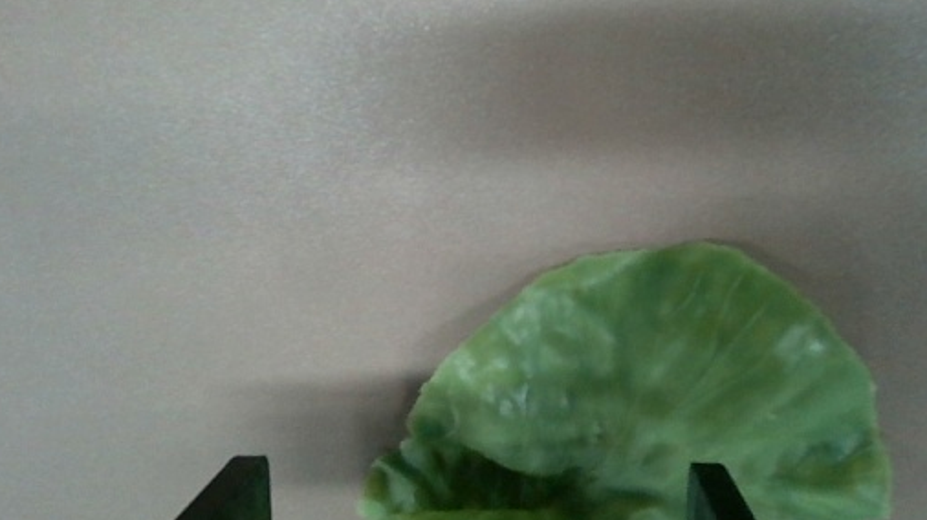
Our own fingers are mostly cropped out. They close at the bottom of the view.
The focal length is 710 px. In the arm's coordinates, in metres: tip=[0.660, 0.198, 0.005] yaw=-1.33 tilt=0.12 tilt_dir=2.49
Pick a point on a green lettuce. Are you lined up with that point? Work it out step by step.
Green lettuce: pixel (524, 515)
Spot straight below the gripper: (487, 471)
Gap right in the picture ≈ 0.010 m
Gap up in the picture ≈ -0.009 m
Picture right, in the arm's axes = (cos(yaw), sin(yaw)) = (cos(-1.33), sin(-1.33)) = (0.238, -0.971)
Picture up, in the arm's axes = (-sin(yaw), cos(yaw)) = (0.971, 0.238)
Move = gap right * picture right + gap up * picture up = 0.010 * (0.238, -0.971) + (-0.009) * (0.971, 0.238) = (-0.006, -0.012) m
New position = tip + move = (0.660, 0.198) + (-0.006, -0.012) = (0.654, 0.186) m
Distance to move = sqrt((-0.006)^2 + (-0.012)^2) = 0.013 m
Lined up (within 0.02 m)? 0.013 < 0.02, so yes
